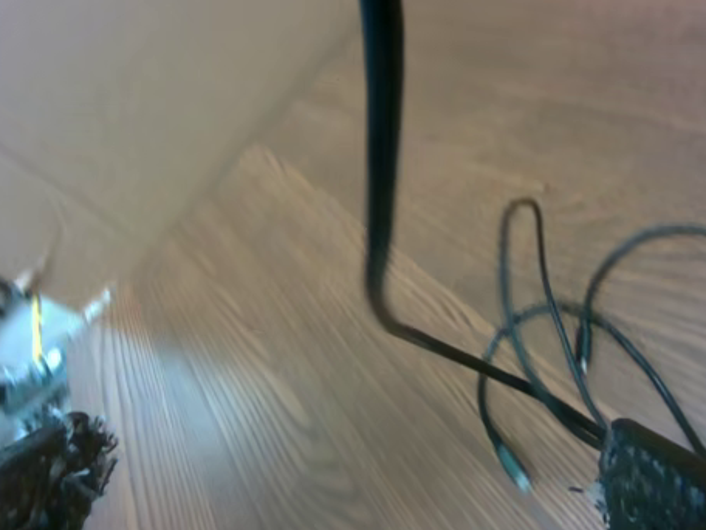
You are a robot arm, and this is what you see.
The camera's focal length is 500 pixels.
> Depth reading at pixel column 220, row 37 in cm?
68.7 cm
> does the camera sit more than 60 cm from pixel column 505, row 293
no
> Taking pixel column 316, row 239 as the closer one, how much farther is pixel column 245, row 227 in cm?
9.8 cm
> how about pixel column 572, row 341, is it farther than 60 cm from the camera
no
